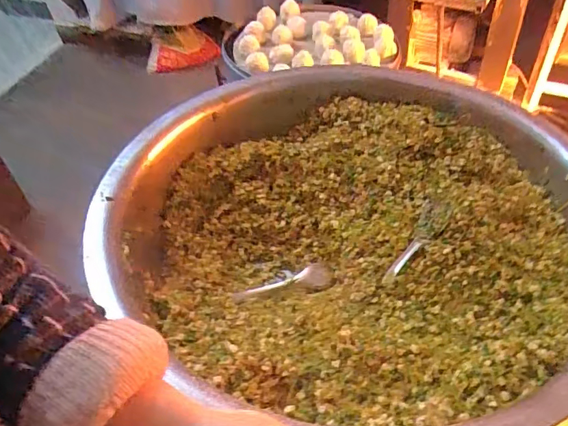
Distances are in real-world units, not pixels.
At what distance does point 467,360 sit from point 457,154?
40.8 centimetres

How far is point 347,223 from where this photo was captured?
0.767 metres

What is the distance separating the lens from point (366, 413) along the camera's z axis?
1.589 feet

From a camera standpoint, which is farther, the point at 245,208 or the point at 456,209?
the point at 245,208

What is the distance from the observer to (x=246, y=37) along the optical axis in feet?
5.124

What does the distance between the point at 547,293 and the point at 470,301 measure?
113 millimetres

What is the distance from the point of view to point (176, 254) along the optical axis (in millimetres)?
730

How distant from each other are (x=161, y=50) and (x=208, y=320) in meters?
2.394

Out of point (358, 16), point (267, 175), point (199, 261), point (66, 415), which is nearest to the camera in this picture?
point (66, 415)

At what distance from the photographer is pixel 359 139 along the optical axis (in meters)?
0.844

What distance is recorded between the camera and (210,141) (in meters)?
0.822

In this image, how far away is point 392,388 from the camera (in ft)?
1.665

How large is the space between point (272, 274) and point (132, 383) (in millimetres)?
470

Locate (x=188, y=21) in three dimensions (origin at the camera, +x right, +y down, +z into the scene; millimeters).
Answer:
(-467, -977, 2548)

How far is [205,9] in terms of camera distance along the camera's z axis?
8.234 feet

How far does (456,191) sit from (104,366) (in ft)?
1.974

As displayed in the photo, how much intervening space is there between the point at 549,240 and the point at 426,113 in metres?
0.335

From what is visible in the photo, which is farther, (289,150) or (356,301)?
(289,150)

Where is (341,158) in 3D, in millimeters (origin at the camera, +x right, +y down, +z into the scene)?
(105, -96, 815)

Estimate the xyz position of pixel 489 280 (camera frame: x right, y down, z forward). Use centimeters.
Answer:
(31.7, 10.4, 65.1)

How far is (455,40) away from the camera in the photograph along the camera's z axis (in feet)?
6.618

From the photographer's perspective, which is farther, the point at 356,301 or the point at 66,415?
the point at 356,301

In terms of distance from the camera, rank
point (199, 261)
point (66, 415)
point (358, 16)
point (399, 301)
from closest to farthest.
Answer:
point (66, 415)
point (399, 301)
point (199, 261)
point (358, 16)
